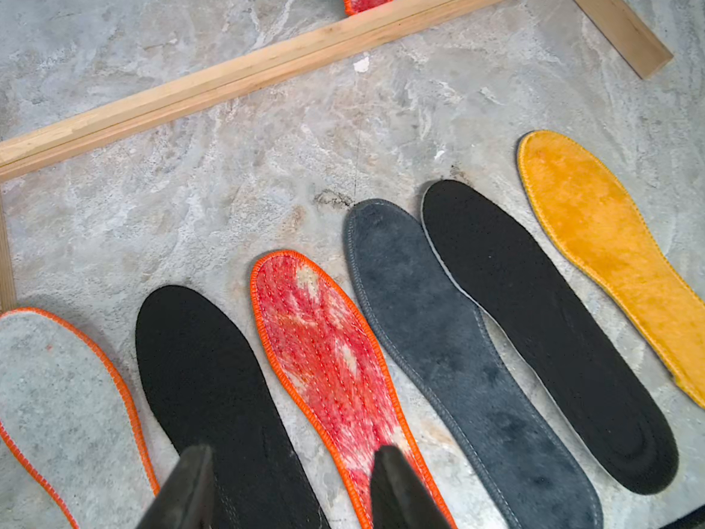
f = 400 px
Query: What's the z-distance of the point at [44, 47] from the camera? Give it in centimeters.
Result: 35
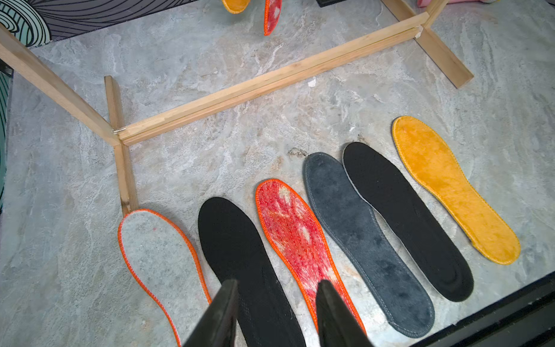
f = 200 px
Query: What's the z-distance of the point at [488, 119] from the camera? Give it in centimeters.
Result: 35
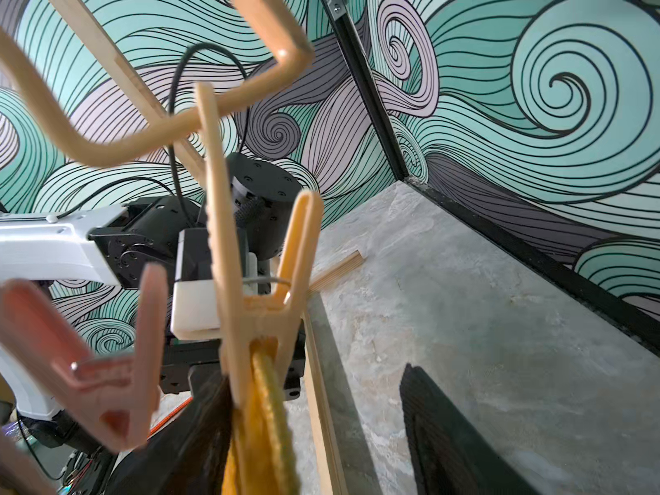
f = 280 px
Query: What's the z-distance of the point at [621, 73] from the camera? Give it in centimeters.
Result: 21
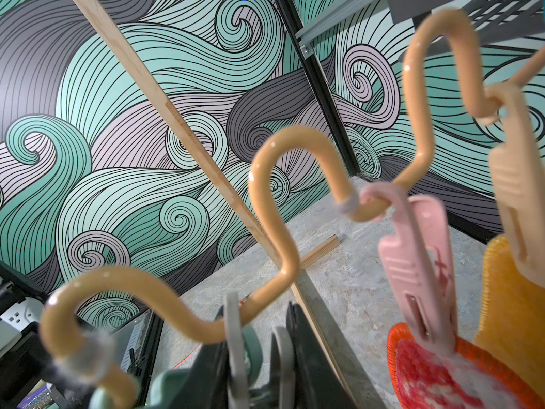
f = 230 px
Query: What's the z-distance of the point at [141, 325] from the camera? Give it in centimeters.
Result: 73
